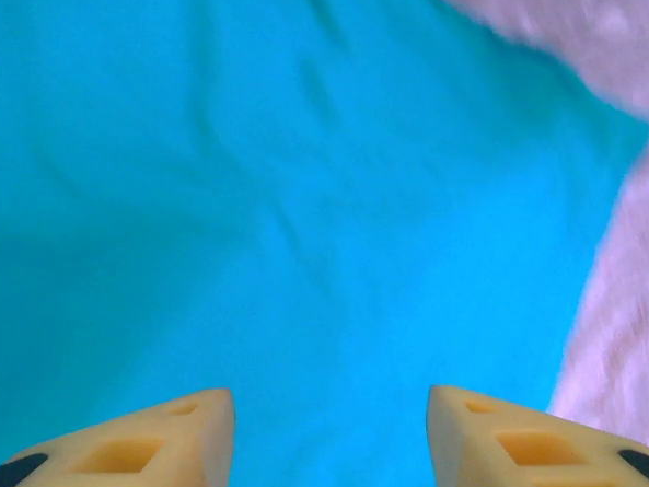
distance from pixel (218,392) to pixel (536,440) (mm): 58
pixel (536,440) observed depth (mm): 70
pixel (161,216) depth from viewpoint (mm): 192
depth of pixel (176,184) (mm): 195
pixel (208,92) distance from pixel (176,184) (mm): 48
real distance pixel (417,145) to pixel (161,216) (mm): 137
